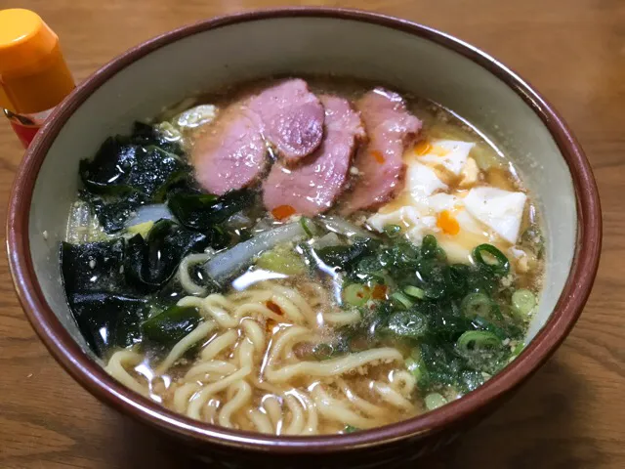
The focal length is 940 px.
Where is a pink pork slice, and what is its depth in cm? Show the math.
Position in the image: (381, 149)
Edges: (368, 208), (394, 93)
Size in pixels = sqrt((394 - 368)^2 + (208 - 93)^2) = 118 px
Actual size: about 4.8 cm
Distance = focal length * actual size / size in pixels = 940 * 4.8 / 118 = 38.2 cm
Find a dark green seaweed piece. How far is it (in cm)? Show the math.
Position in the image: (102, 294)
Edges: (83, 244), (120, 346)
Size in pixels = sqrt((120 - 83)^2 + (346 - 244)^2) = 109 px
Actual size: about 3.8 cm
Distance = focal length * actual size / size in pixels = 940 * 3.8 / 109 = 32.8 cm
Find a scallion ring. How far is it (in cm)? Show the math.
Position in the image: (477, 341)
Edges: (456, 343), (500, 339)
Size in pixels = sqrt((500 - 456)^2 + (343 - 339)^2) = 44 px
Actual size: about 1.5 cm
Distance = focal length * actual size / size in pixels = 940 * 1.5 / 44 = 32.0 cm
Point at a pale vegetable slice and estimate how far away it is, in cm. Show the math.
Position in the image: (250, 250)
Edges: (207, 273), (301, 225)
Size in pixels = sqrt((301 - 207)^2 + (273 - 225)^2) = 106 px
Actual size: about 3.9 cm
Distance = focal length * actual size / size in pixels = 940 * 3.9 / 106 = 34.6 cm
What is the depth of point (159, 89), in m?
0.39
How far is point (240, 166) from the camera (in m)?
0.38
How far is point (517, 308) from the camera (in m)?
0.33
